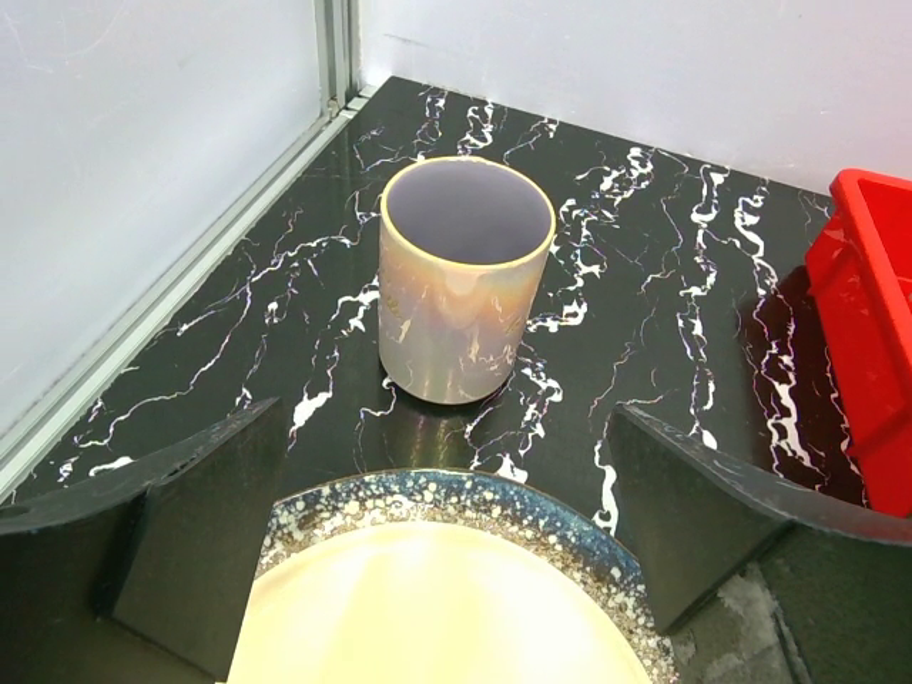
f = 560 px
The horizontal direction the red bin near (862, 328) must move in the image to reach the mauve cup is left.
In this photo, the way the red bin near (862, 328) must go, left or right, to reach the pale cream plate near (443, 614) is left.
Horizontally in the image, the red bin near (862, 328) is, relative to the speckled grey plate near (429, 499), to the right.
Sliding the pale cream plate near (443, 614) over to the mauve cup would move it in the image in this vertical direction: up.
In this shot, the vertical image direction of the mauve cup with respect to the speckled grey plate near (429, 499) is up.
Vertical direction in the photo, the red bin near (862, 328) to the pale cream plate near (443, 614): down.
